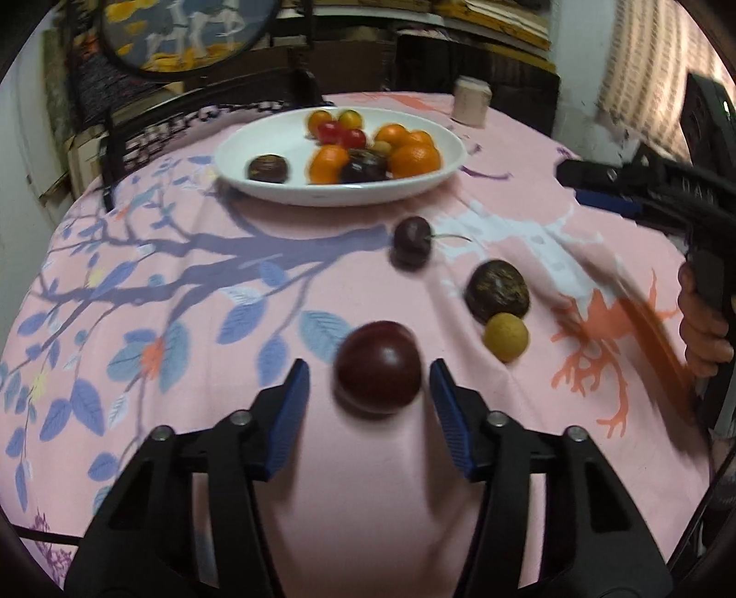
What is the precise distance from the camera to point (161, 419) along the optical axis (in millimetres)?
105

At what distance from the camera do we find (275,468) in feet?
0.21

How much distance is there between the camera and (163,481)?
44mm

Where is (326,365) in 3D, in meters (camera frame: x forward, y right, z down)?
(0.136, -0.021, 0.036)

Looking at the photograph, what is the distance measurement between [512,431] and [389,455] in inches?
2.38

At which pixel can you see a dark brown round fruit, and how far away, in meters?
[497,289], 0.148 meters

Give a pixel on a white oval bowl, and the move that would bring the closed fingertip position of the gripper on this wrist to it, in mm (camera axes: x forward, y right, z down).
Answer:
(239, 152), offset (128, -139, -186)

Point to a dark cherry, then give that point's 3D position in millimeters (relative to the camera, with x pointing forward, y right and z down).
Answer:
[412, 239], at (166, 26, -31)

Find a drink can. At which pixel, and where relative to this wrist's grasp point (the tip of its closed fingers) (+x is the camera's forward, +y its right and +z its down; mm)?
[469,101], offset (257, 177, -364)

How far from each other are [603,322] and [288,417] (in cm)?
21.5

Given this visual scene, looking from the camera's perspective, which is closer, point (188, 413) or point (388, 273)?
point (188, 413)

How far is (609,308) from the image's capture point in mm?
164

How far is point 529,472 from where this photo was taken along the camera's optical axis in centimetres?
5.1

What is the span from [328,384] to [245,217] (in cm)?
15.3

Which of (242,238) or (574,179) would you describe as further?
(242,238)

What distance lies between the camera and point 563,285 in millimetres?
177

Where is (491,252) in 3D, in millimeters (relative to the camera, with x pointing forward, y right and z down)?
(196, 92, -29)

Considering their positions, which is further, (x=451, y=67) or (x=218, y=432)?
(x=451, y=67)

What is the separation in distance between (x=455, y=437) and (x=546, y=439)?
3.1cm

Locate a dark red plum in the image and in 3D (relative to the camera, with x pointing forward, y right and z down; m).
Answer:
(378, 366), at (0.106, 0.004, 0.029)

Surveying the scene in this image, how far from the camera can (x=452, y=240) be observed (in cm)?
20.0

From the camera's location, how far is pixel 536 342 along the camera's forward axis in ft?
0.48

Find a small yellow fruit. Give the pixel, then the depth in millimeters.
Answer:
(505, 336), 134 millimeters
